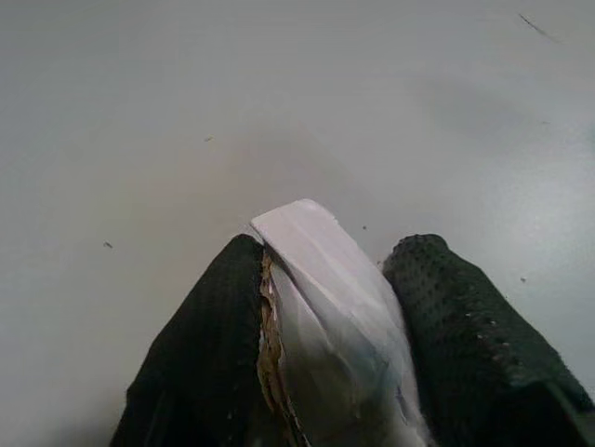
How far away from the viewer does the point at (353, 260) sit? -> 10 cm or so.
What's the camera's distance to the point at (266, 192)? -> Close to 13 cm.
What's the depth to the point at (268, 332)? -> Around 8 cm.
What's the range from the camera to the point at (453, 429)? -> About 6 cm.
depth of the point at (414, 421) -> The point at (414, 421) sits about 7 cm away.
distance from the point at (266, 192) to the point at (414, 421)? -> Somewhere around 9 cm.
